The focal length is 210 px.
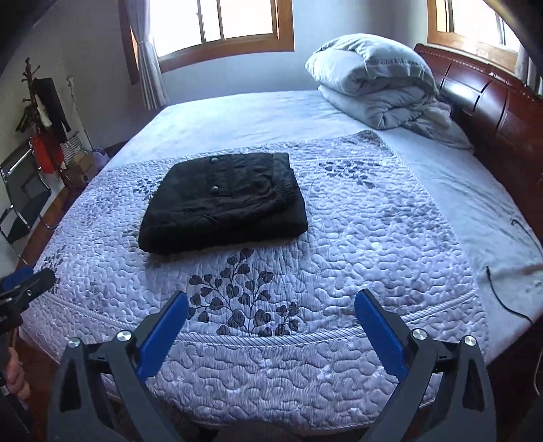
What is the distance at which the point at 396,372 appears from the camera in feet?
0.206

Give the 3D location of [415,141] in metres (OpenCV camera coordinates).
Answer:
(0.622, -0.386, 0.677)

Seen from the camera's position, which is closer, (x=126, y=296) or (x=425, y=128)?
(x=126, y=296)

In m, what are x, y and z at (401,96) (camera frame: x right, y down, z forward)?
(0.635, -0.659, 0.703)

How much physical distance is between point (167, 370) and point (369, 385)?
1.007ft

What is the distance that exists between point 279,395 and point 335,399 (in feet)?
0.262

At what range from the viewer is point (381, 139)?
0.629 meters

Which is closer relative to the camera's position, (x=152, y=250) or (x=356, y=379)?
(x=356, y=379)

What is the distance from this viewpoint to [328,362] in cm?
25.0

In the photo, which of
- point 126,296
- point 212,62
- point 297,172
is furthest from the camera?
point 212,62

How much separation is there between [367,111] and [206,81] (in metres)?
1.684

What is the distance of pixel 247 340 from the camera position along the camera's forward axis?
0.924ft

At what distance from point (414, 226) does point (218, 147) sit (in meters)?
0.714

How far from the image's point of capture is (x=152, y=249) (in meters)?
0.359

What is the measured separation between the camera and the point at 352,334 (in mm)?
276

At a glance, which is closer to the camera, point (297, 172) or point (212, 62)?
point (297, 172)

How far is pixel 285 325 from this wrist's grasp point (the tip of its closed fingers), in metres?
0.196

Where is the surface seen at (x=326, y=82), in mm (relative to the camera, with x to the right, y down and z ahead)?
(312, -836, 919)

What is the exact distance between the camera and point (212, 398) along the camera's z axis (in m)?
0.222

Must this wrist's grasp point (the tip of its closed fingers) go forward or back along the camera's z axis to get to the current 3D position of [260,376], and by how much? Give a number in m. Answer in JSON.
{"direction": "forward", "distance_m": 0.115}

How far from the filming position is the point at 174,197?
0.388 metres

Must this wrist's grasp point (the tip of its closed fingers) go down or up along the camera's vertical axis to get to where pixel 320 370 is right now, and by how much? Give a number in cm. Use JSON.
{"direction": "down", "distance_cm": 16.0}

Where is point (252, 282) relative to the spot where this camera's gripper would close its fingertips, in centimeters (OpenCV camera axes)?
(-3.2, 4.8, 21.0)

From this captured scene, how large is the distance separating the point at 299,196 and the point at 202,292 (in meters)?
0.246

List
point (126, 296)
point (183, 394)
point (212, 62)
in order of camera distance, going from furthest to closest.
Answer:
point (212, 62), point (126, 296), point (183, 394)

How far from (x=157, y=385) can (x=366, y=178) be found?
0.656 m

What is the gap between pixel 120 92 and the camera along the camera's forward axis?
1481 mm
